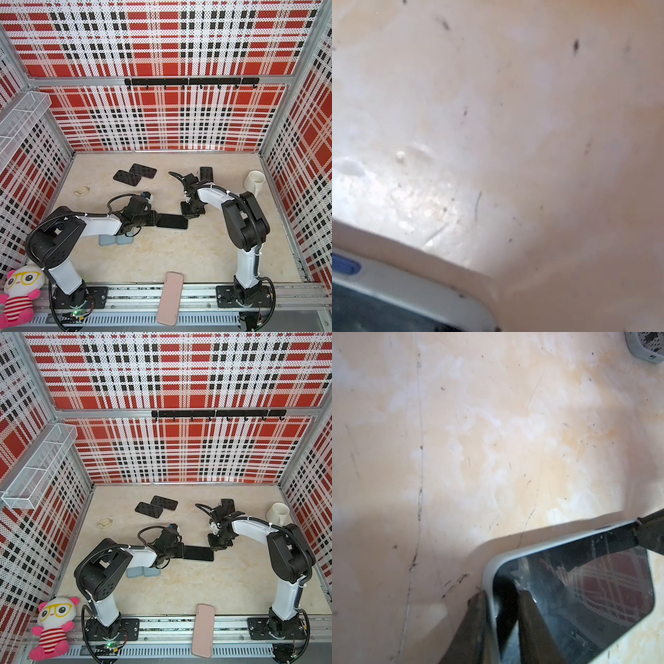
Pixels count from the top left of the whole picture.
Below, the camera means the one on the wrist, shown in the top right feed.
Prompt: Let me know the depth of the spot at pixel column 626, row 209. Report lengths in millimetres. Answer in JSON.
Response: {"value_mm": 82}

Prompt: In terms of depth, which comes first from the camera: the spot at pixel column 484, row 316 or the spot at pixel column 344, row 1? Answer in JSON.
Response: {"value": "spot at pixel column 344, row 1"}

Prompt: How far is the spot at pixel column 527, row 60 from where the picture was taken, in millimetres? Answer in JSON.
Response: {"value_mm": 73}

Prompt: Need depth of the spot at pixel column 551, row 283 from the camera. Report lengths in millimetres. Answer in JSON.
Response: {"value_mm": 93}

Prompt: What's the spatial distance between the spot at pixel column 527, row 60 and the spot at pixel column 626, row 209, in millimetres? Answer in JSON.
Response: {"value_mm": 38}

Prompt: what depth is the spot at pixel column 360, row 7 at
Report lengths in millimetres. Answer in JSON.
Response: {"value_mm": 74}

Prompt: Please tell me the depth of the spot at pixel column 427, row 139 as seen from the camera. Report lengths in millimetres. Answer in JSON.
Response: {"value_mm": 83}

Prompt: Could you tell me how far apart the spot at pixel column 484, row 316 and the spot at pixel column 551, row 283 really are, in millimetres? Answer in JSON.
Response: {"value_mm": 20}

